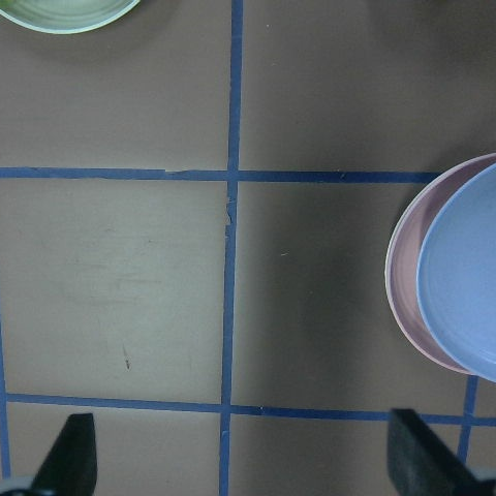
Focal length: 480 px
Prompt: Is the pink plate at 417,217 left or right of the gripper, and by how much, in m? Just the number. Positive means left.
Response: -0.179

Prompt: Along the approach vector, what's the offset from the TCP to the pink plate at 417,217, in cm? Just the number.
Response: 27.8

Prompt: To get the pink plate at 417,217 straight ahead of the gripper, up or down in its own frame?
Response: up

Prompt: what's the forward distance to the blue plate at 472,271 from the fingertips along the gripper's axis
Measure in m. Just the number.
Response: 0.288

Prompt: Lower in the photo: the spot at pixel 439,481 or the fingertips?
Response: the spot at pixel 439,481

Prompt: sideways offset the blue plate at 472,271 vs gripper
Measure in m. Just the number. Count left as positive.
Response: -0.237

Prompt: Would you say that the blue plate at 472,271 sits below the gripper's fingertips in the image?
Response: no

